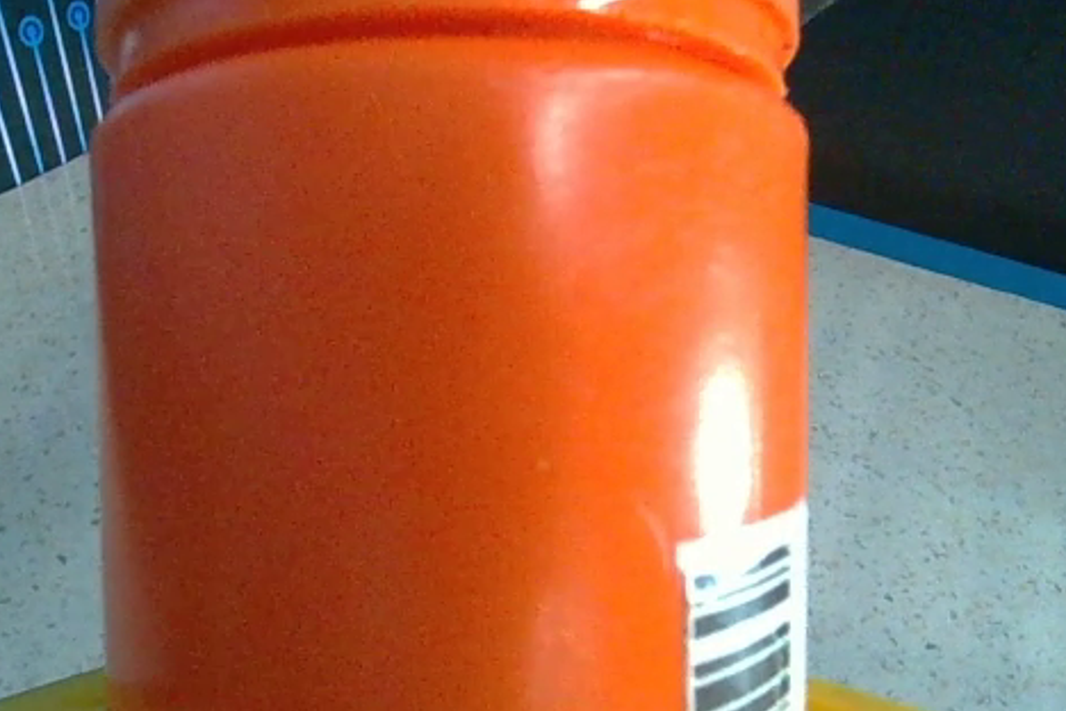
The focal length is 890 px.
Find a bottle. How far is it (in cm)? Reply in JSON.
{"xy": [445, 409], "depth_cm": 4.8}
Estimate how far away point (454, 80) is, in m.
0.05
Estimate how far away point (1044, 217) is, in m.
0.55
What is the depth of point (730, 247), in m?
0.05
